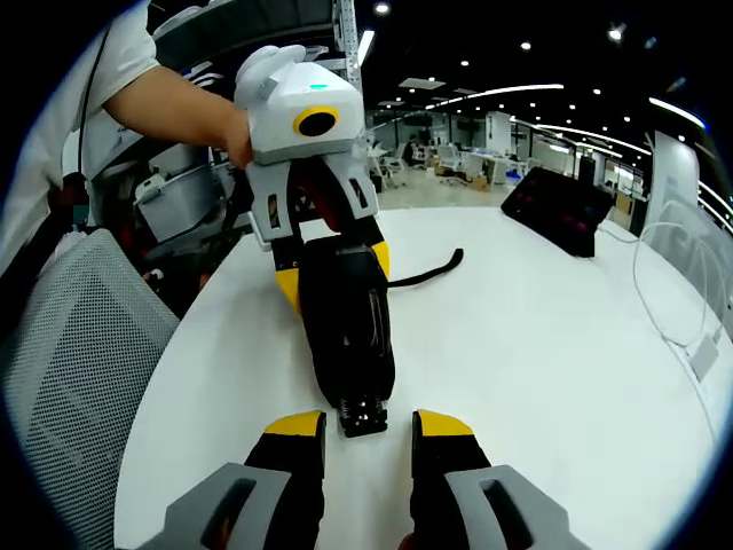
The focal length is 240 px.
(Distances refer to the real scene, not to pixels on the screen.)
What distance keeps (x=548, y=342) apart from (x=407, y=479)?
155 millimetres

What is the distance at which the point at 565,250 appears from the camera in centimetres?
29.2

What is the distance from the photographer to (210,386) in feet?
0.495

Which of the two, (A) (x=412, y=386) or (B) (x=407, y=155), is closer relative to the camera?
(A) (x=412, y=386)

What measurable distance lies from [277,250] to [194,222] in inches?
44.16

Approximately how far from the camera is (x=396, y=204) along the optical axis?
9.385 feet

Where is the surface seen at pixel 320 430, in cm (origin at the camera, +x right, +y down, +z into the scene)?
(-2.1, 5.7, 8.6)

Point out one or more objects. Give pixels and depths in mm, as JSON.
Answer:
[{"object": "blade hook", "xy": [364, 418], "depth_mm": 123}]

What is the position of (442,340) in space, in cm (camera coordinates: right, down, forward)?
(5.6, 3.9, 18.0)

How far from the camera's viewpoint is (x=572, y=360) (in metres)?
0.141

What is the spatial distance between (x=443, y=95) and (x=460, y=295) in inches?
244.96

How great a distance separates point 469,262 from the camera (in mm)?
274

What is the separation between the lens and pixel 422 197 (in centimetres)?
305.0

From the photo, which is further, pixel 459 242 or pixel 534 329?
pixel 459 242

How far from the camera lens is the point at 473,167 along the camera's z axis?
355.7 centimetres

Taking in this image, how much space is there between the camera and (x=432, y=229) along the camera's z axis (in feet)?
1.212

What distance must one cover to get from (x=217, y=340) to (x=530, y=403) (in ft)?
0.875

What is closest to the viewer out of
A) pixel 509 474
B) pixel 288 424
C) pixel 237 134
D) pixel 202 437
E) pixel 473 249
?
pixel 509 474
